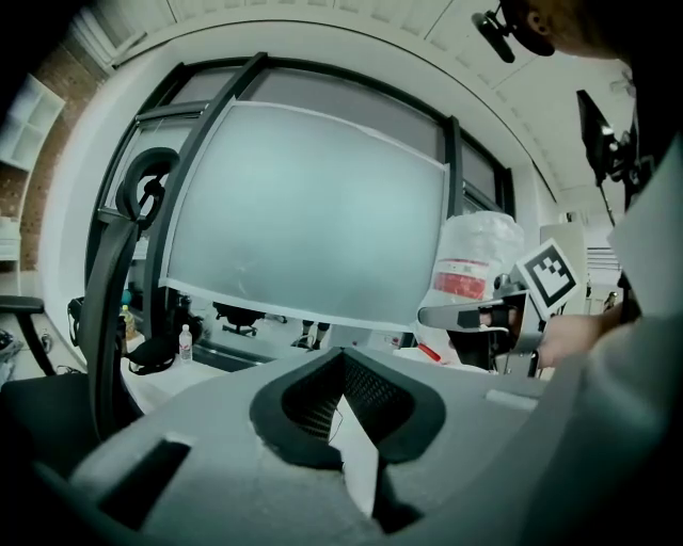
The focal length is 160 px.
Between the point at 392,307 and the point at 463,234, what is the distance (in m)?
0.662

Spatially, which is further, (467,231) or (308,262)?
(308,262)

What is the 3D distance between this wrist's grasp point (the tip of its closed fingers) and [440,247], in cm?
50.3

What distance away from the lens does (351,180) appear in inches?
33.27

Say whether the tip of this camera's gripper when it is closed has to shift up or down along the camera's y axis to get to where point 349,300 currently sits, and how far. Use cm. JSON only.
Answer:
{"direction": "down", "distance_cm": 11.4}

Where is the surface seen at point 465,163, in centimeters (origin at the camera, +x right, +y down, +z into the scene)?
(109.1, -94.4, 104.3)

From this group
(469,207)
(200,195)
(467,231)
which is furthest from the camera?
(469,207)

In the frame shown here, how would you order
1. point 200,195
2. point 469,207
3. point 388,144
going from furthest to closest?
point 469,207 → point 388,144 → point 200,195

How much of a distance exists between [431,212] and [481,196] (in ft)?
1.665

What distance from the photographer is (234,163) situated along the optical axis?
2.301ft

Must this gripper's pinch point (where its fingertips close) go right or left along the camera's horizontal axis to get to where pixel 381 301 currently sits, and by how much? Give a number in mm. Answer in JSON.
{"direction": "right", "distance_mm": 233}

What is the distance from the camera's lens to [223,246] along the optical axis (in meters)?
0.735

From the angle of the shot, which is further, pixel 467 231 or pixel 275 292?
pixel 275 292

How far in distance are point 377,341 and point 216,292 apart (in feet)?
3.557

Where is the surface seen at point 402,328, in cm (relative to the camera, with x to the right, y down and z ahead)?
(40.4, 38.4, 98.6)

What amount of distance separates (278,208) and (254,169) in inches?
10.89

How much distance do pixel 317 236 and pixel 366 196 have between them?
366mm

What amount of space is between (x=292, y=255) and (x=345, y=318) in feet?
1.500

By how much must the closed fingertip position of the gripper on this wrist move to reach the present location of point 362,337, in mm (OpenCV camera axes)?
(138, 417, 964)

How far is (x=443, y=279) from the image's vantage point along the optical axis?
425 mm

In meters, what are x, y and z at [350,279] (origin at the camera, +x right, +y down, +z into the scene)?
(0.050, 0.051, 0.890)

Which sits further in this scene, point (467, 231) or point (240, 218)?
point (240, 218)

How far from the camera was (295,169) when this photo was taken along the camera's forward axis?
0.776 metres

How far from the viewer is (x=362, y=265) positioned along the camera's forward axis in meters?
0.897

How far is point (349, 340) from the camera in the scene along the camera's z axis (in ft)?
3.474

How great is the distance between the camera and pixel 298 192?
2.599 feet

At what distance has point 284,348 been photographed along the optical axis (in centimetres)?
108.5
